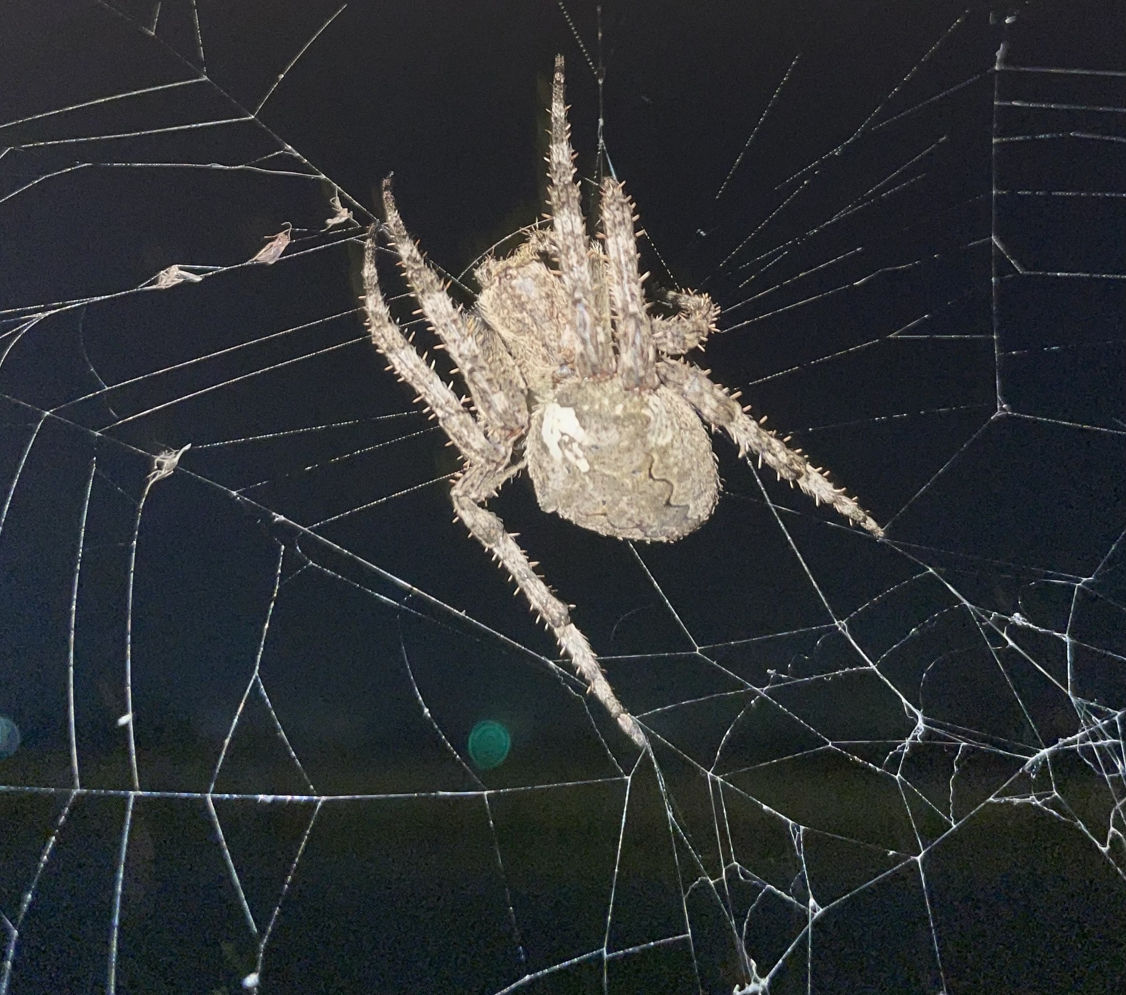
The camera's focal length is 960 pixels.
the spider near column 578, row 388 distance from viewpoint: 7 centimeters
